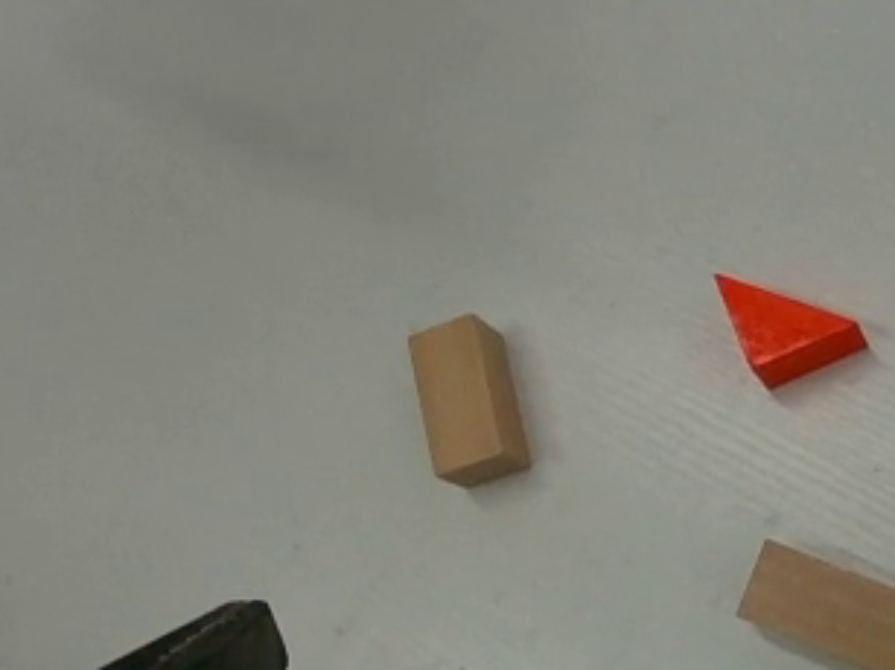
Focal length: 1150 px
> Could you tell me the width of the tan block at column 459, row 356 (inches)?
Around 1.2 inches.
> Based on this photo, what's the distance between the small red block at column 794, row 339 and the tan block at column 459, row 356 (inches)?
Around 4.3 inches.
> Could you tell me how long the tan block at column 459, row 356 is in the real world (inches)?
Around 2.1 inches.
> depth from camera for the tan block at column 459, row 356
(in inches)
Around 14.7 inches.
